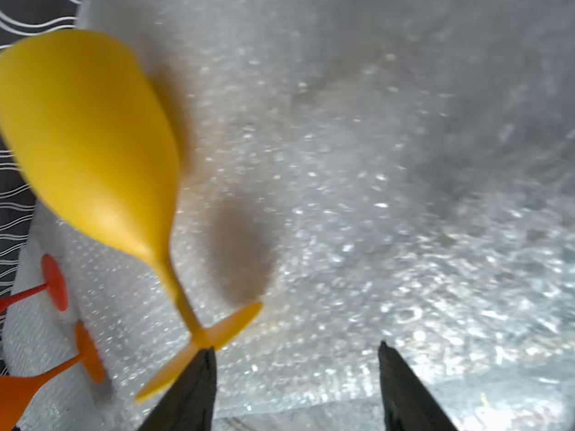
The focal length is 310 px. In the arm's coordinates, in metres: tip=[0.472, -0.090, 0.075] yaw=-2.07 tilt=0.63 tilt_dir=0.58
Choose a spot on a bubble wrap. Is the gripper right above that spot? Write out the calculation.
Bubble wrap: pixel (463, 144)
Going straight down, the gripper lands at: (377, 286)
Error right in the picture ≈ 0.031 m
Error up in the picture ≈ 0.064 m
Picture right, in the arm's axes = (cos(yaw), sin(yaw)) = (cos(-2.07), sin(-2.07)) = (-0.479, -0.878)
Picture up, in the arm's axes = (-sin(yaw), cos(yaw)) = (0.878, -0.479)
Move = error right · picture right + error up · picture up = 0.031 · (-0.479, -0.878) + 0.064 · (0.878, -0.479) = (0.041, -0.058) m
Target = tip + move = (0.472, -0.090) + (0.041, -0.058) = (0.513, -0.148) m
Length of the move = √(0.041² + (-0.058)²) = 0.071 m
Lined up (within 0.02 m)? 0.071 ≥ 0.02, so no
